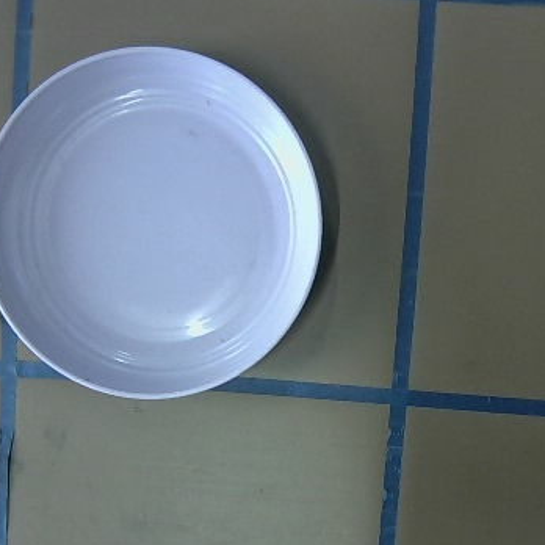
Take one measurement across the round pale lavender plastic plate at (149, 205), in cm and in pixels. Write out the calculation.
True size: about 19.7 cm
Opposite edges: (148, 47), (148, 397)
Size in the image = 397 - 47 = 350 px
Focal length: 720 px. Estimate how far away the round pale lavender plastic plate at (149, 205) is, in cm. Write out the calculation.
Distance = focal length * true size / size in the image = 720 * 19.7 / 350 = 40.5 cm
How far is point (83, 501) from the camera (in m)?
0.447
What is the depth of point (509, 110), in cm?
42.3
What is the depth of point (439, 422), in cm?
43.5
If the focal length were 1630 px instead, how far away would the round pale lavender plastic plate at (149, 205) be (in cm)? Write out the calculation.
Distance = focal length * true size / size in the image = 1630 * 19.7 / 350 = 91.7 cm
